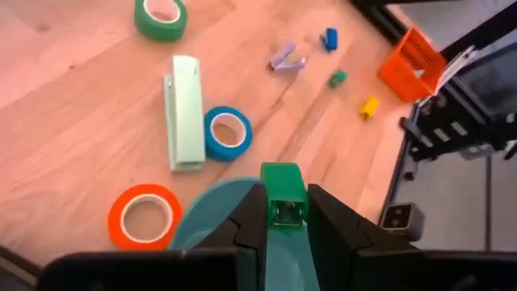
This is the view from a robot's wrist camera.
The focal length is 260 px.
Q: which direction should the robot hand go, and how much, to face the small green block located at (x=283, y=190) straight on
A: Left: 0.001 metres, up: 0.004 metres
Q: How far laterally do the gripper fingers have to travel to be aligned with the blue tape located at (x=227, y=133)?
(a) right: 0.052 metres
(b) left: 0.052 metres
A: b
Q: Is the gripper going to be short of the blue tape located at (x=227, y=133) even after moving 0.3 metres in the direction it points?
(a) No
(b) Yes
A: a
